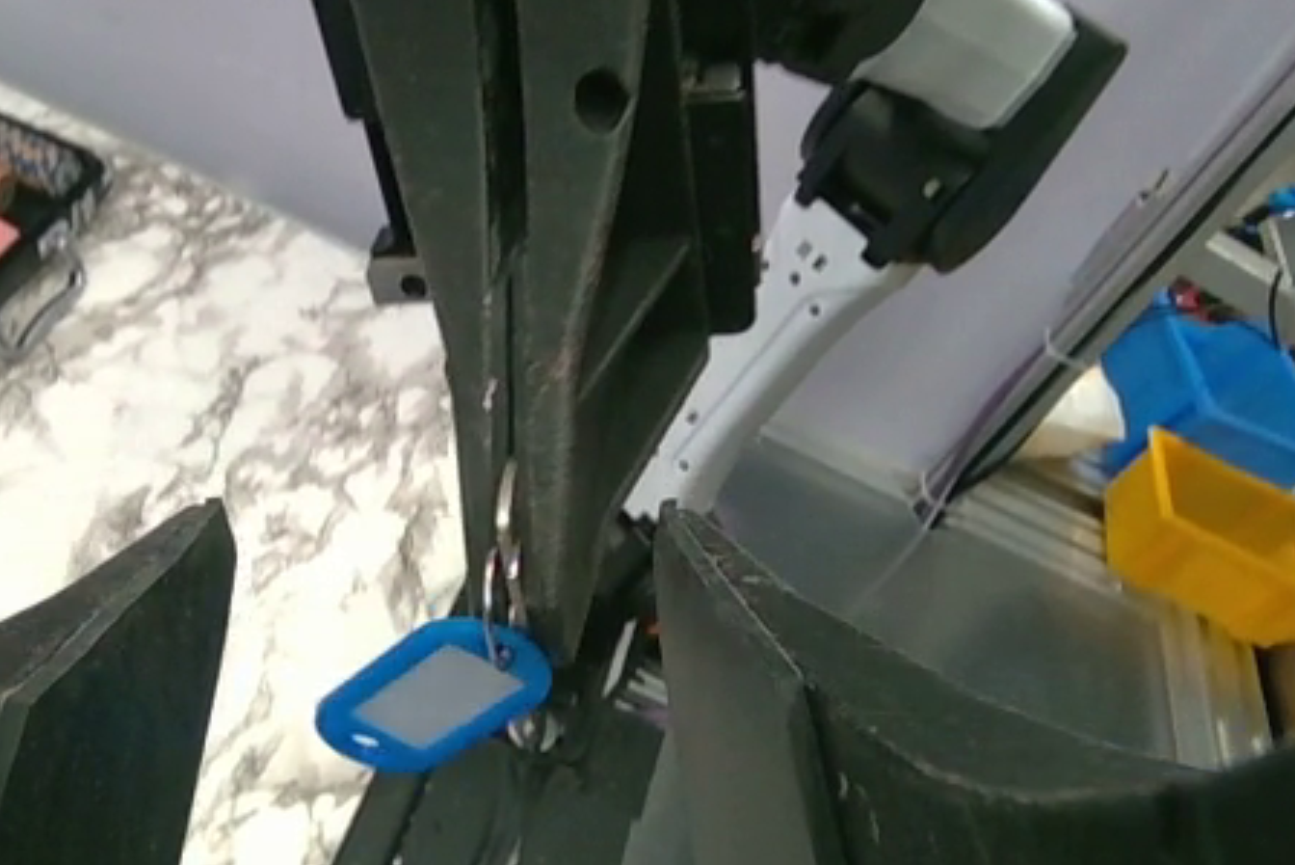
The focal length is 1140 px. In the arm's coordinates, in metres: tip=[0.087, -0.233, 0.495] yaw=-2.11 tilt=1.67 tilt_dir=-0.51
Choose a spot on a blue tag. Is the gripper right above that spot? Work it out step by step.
Blue tag: at (435, 695)
Where the gripper would land: (382, 673)
Gap right in the image ~ 0.008 m
Gap up in the image ~ -0.003 m
Image right, in the arm's axes = (cos(yaw), sin(yaw)) = (cos(-2.11), sin(-2.11)) = (-0.513, -0.858)
Image up, in the arm's axes = (-sin(yaw), cos(yaw)) = (0.858, -0.513)
Move = gap right * image right + gap up * image up = 0.008 * (-0.513, -0.858) + (-0.003) * (0.858, -0.513) = (-0.007, -0.005) m
New position = tip + move = (0.087, -0.233) + (-0.007, -0.005) = (0.080, -0.238) m
Length of the move = sqrt((-0.007)**2 + (-0.005)**2) = 0.009 m
Lined up (within 0.02 m)? 0.009 < 0.02, so yes
